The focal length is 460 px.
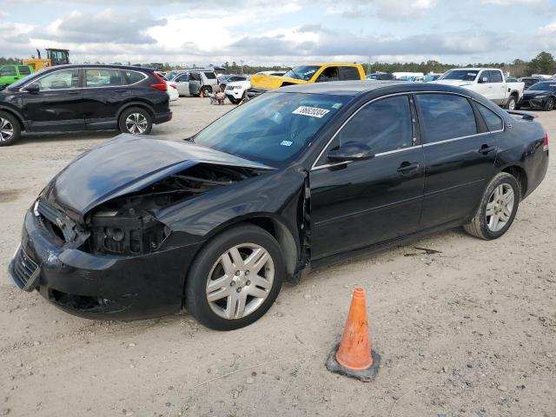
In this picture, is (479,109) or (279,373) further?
(479,109)

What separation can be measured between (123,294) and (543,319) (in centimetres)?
295

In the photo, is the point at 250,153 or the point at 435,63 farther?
the point at 435,63

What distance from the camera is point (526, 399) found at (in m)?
2.56

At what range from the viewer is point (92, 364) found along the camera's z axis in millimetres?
2812

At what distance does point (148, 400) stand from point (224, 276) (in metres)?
0.86

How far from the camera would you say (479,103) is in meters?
4.56

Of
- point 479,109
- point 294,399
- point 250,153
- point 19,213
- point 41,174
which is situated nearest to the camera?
point 294,399

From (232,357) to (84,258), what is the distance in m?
1.08

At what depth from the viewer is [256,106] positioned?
436cm

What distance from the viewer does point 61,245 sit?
2863mm

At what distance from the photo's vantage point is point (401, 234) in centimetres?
404

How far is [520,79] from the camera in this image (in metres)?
30.5

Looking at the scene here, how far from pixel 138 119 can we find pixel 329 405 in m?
9.79

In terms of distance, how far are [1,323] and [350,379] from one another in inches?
94.3

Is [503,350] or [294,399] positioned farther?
[503,350]

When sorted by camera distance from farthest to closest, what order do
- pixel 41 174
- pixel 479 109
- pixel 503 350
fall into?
pixel 41 174, pixel 479 109, pixel 503 350

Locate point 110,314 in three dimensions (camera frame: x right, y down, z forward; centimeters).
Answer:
(-102, 64, 281)

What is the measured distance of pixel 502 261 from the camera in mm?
4375

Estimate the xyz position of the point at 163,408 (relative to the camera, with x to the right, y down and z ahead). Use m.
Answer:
(-0.61, 1.07, 2.46)

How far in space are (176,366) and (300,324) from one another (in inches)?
35.9

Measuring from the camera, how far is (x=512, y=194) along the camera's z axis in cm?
486

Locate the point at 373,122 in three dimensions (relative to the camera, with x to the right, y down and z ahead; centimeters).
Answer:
(78, -70, 376)
